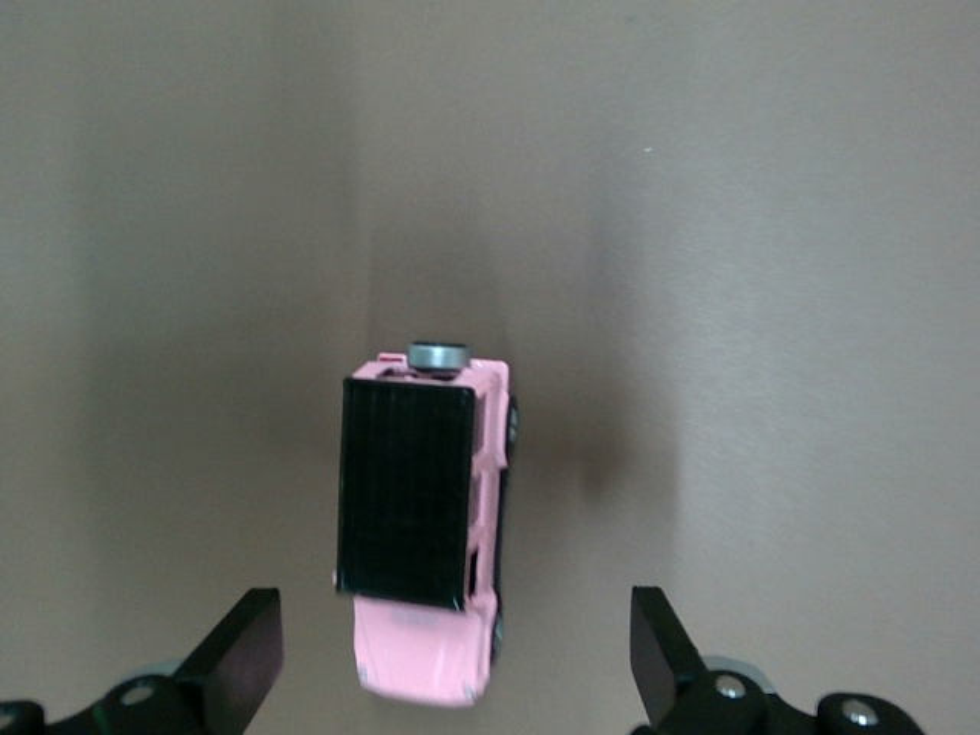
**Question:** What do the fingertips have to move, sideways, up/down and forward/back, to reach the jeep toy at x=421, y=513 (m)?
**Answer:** left 0.012 metres / up 0.018 metres / forward 0.019 metres

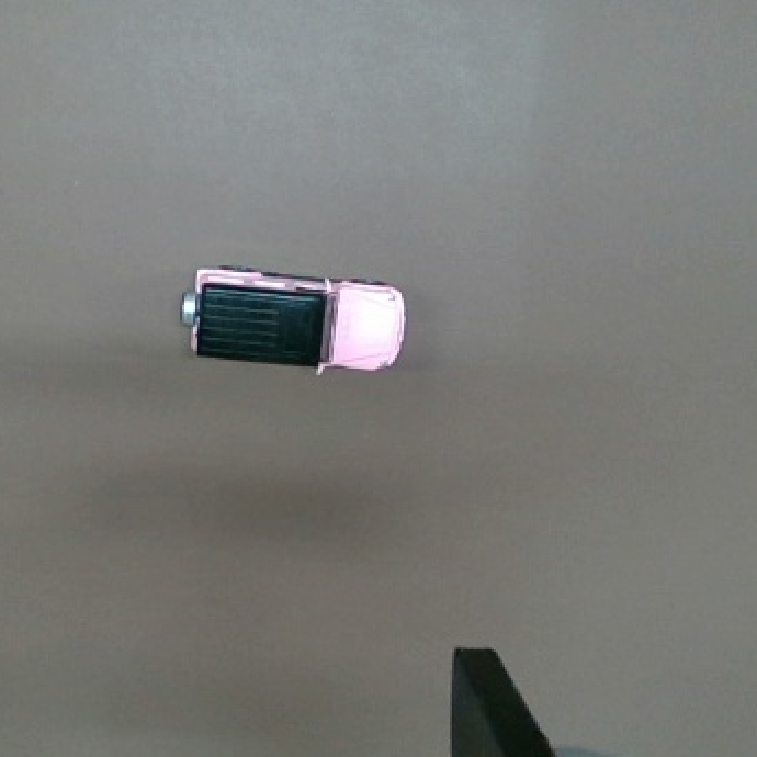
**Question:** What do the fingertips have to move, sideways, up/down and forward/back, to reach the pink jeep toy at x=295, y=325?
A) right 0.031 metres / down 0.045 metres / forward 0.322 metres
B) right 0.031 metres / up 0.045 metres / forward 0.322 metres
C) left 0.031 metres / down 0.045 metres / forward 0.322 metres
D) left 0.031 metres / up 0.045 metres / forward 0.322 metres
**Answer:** B

